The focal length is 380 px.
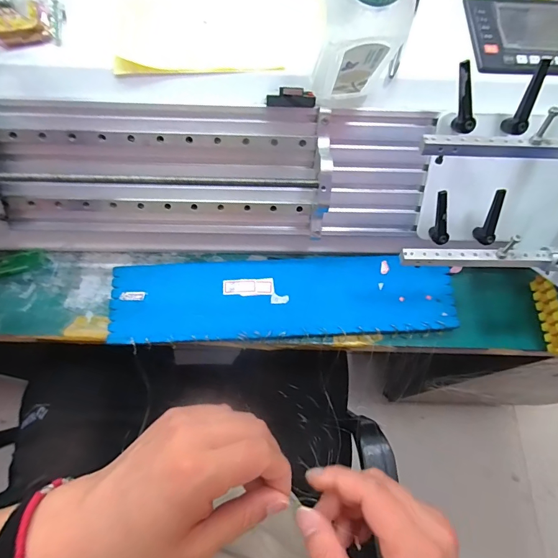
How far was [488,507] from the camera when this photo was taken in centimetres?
100.0

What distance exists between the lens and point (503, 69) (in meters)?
0.362

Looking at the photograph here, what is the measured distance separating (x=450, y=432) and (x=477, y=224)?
82.8cm

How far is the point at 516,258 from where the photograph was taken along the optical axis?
30.2 centimetres

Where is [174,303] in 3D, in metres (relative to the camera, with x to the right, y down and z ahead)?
(-0.104, 0.024, 0.380)

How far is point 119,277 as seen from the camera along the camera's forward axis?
389 millimetres

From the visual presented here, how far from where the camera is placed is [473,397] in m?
0.987

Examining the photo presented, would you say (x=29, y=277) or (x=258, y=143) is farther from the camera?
(x=29, y=277)

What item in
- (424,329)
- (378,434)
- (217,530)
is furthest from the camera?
(378,434)

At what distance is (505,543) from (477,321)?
3.023 feet

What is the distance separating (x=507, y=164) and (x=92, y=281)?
16.89 inches

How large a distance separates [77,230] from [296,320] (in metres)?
0.237

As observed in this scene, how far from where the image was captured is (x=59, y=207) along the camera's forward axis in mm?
359

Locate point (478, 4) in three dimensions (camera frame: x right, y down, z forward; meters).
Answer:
(0.202, -0.279, 0.389)

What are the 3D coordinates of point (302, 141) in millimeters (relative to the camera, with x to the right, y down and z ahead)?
(21, -123, 341)

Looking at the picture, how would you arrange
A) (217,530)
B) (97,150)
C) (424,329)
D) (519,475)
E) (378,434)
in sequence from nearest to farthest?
(217,530) → (97,150) → (424,329) → (378,434) → (519,475)

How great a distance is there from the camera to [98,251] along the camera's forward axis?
1.377 ft

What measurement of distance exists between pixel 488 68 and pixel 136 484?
1.469 feet

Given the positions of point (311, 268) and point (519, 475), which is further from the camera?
point (519, 475)

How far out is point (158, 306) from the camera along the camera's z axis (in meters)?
0.379

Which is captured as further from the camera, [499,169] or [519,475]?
[519,475]

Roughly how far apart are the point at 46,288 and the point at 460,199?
0.428 meters

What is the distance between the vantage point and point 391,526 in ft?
0.754
